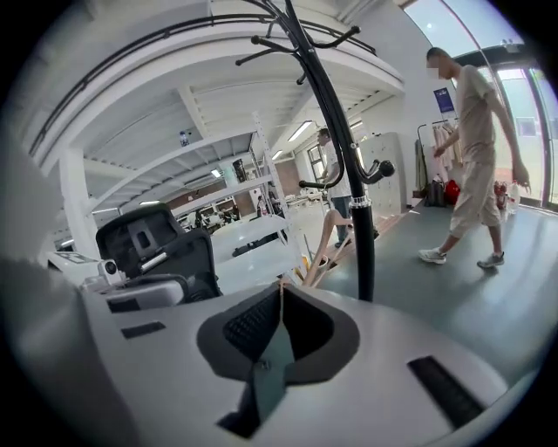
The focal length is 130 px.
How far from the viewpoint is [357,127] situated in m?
3.138

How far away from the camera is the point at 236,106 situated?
1886 millimetres

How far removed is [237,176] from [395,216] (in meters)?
2.976

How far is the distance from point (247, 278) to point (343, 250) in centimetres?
145.9

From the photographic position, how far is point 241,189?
0.986m

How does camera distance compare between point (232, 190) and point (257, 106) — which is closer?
point (232, 190)

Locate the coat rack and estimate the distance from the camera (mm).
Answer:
(363, 252), 310 mm

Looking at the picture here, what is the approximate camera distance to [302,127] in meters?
2.876

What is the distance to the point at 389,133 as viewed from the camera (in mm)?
2004

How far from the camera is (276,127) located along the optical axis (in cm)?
315.7

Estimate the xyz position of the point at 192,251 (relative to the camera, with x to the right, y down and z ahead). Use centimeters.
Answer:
(-37.0, 13.0, 48.8)

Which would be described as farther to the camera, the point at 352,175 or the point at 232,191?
the point at 232,191

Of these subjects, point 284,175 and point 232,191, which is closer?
point 232,191

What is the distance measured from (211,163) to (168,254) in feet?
4.710

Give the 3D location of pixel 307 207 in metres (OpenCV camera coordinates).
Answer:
(0.907, -0.457, 4.304)

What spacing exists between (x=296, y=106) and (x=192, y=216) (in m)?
5.715

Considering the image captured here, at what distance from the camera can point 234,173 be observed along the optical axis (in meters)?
1.007

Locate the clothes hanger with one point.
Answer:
(321,252)

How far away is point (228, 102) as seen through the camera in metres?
1.684
